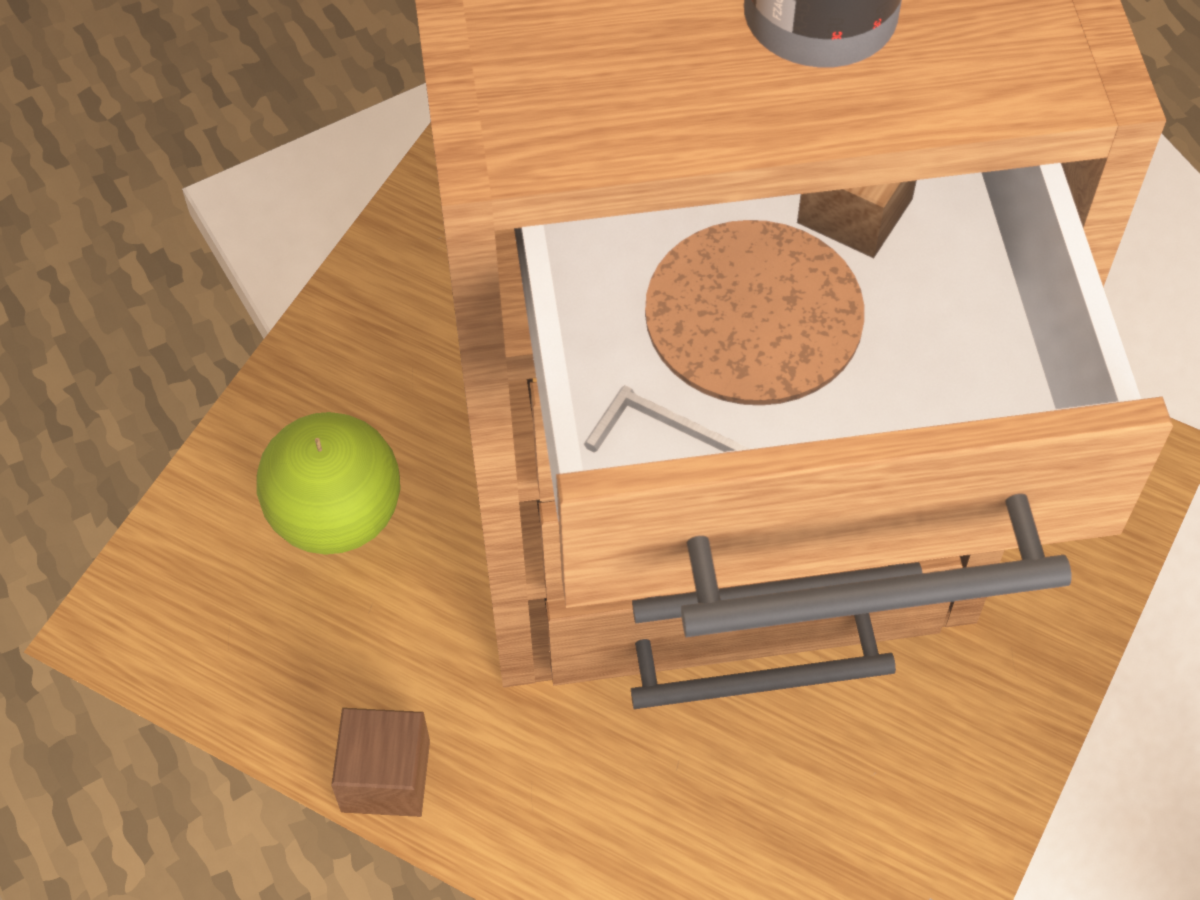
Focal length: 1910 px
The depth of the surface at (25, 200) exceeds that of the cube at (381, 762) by 1117 millimetres.
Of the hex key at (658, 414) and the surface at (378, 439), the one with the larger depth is the surface at (378, 439).
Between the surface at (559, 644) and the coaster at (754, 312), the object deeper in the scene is the surface at (559, 644).
